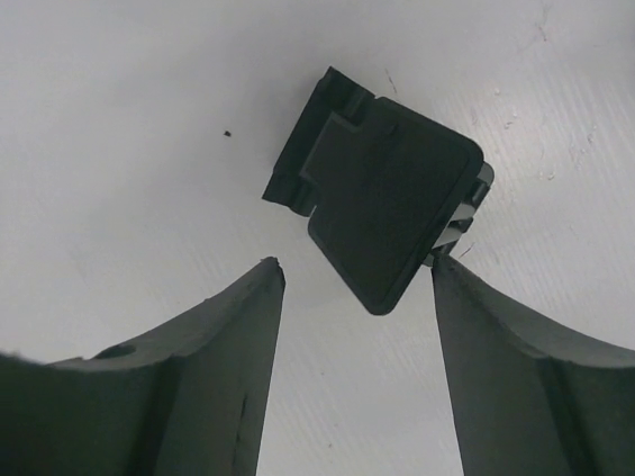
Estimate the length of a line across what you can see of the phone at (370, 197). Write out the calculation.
Actual span: about 6.7 cm
Edges: (333, 268), (415, 112)
Apparent span = sqrt((415 - 333)^2 + (268 - 112)^2) = 176 px
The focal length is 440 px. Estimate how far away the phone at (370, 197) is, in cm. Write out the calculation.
Depth = focal length * actual span / apparent span = 440 * 6.7 / 176 = 16.8 cm
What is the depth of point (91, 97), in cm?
25.6
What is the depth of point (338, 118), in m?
0.201
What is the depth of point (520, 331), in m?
0.082
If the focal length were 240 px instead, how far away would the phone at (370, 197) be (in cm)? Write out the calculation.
Depth = focal length * actual span / apparent span = 240 * 6.7 / 176 = 9.1 cm
